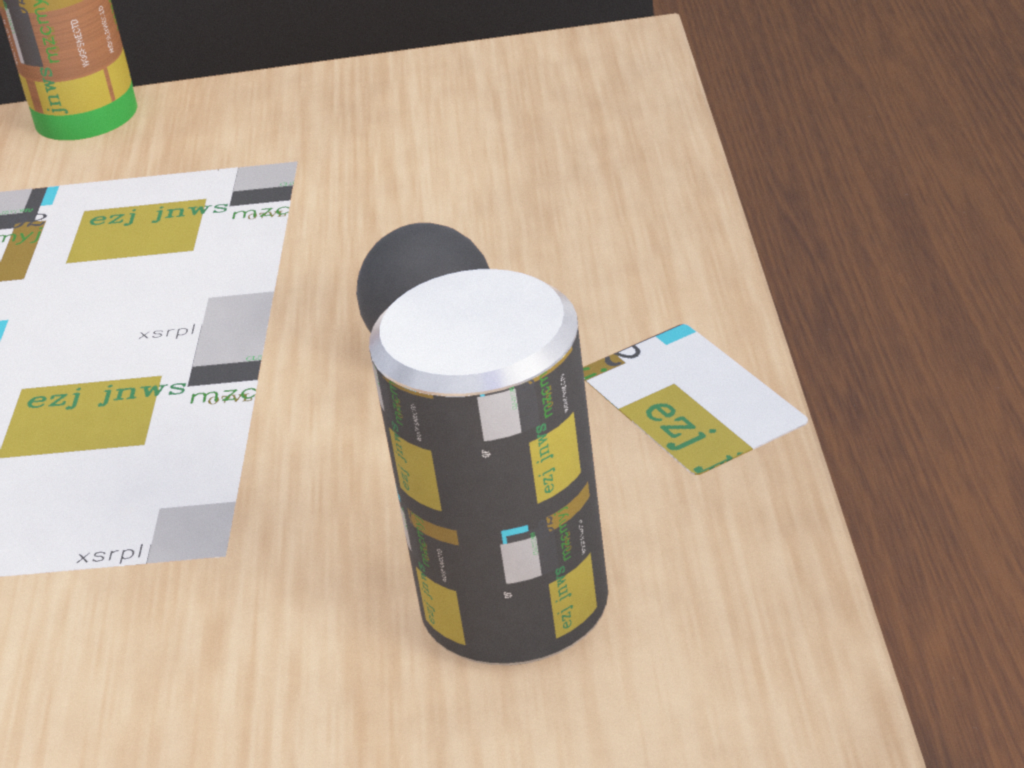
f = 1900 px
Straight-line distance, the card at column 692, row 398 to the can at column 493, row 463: seven inches.
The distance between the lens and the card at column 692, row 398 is twenty-nine inches.
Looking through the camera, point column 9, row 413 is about thirty-one inches away.
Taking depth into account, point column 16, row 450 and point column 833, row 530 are thirteen inches apart.
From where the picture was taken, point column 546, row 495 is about twenty-four inches away.
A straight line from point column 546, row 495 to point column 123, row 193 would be sixteen inches long.
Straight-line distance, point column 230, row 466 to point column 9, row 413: four inches.
